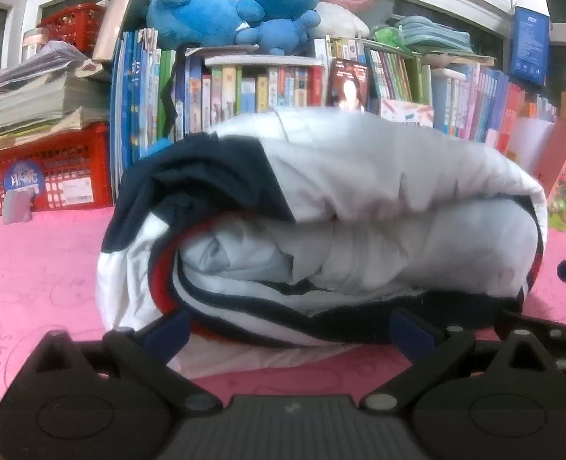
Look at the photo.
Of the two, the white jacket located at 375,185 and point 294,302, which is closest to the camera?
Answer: The white jacket located at 375,185 is the nearer one.
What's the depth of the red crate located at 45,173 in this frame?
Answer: I'd estimate 394 millimetres.
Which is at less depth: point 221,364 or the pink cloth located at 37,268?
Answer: Should be point 221,364.
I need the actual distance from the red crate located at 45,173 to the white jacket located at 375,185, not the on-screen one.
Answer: About 512 millimetres, straight-line.
